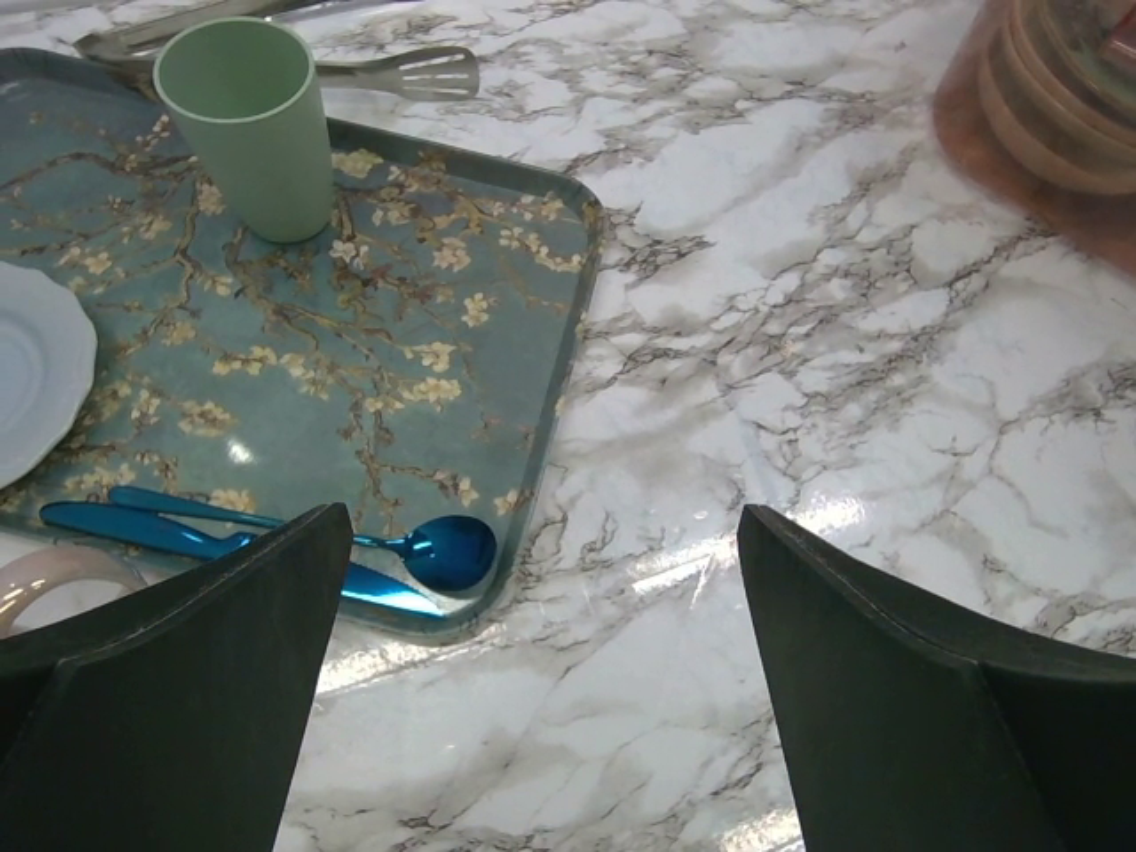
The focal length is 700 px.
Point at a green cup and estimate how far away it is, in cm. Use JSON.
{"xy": [235, 78], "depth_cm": 38.1}
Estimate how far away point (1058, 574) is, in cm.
39.8
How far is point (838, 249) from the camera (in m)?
0.477
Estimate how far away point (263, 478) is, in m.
0.377
